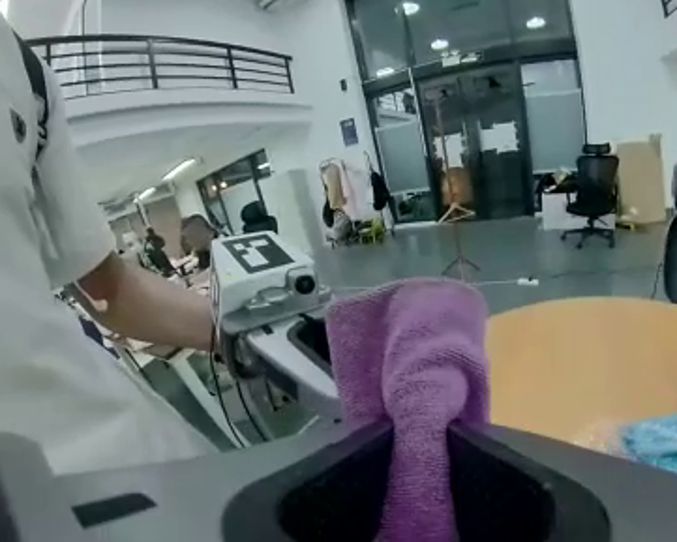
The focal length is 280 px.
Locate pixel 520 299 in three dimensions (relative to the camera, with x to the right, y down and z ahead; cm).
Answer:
(144.2, 22.6, 194.3)

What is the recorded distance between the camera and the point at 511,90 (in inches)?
122.56

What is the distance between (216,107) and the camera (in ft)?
11.491

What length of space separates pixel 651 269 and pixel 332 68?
16.409 ft

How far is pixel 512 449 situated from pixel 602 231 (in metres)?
3.542

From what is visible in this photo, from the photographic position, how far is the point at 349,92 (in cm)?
408.1

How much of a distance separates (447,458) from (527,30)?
15.866 feet

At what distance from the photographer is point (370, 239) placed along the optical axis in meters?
4.670

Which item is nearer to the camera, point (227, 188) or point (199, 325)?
point (199, 325)

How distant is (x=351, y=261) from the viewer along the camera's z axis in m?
4.097

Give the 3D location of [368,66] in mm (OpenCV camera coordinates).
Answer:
(308, -3327, 4098)

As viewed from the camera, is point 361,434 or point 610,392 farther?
point 610,392

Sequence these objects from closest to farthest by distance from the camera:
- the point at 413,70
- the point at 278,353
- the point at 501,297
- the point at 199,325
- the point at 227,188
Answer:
the point at 278,353, the point at 199,325, the point at 501,297, the point at 413,70, the point at 227,188

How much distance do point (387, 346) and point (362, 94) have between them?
16.495 ft

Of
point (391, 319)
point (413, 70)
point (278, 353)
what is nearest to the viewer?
point (391, 319)

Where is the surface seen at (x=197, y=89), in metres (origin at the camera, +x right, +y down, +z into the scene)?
(-1.875, -2.232, 3.261)

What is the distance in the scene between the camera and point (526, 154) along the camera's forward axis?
10.913 ft

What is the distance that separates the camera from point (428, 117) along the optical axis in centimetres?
396.0

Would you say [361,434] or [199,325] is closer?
[361,434]

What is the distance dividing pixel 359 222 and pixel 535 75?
3519mm

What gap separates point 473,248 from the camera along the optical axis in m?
3.191

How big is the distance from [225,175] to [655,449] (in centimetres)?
570.6

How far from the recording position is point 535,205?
11.423 ft
